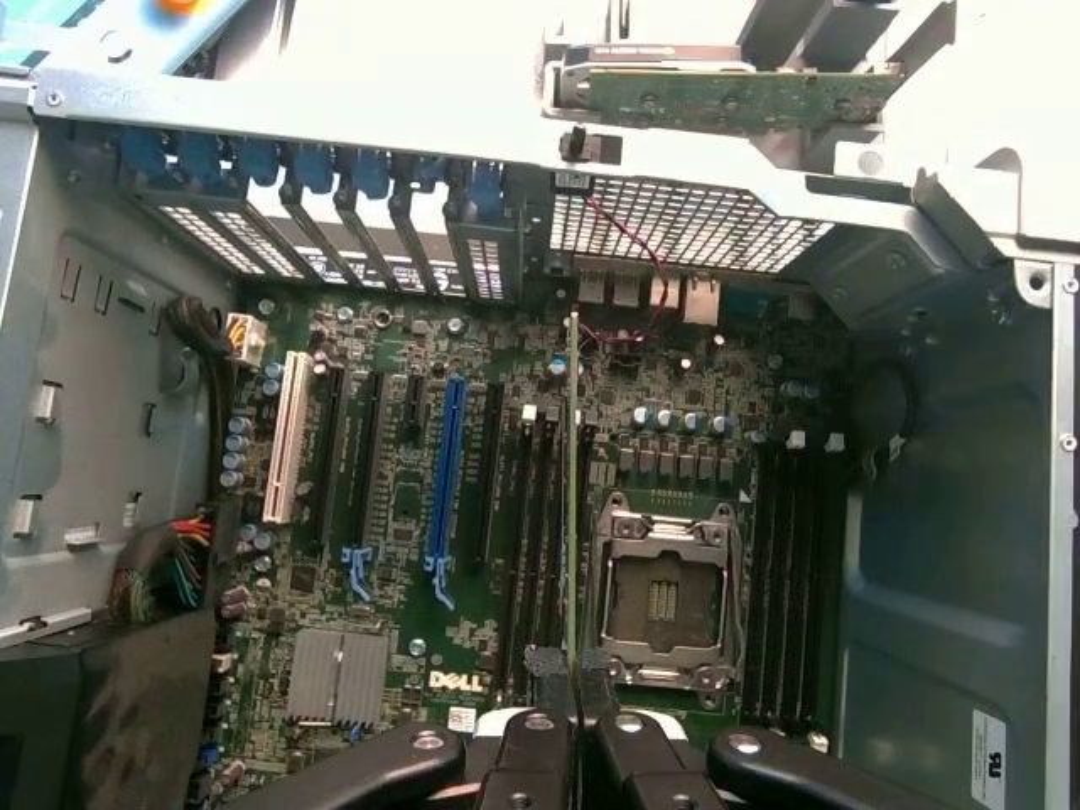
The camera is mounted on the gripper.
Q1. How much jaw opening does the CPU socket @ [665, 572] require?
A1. 2.8in

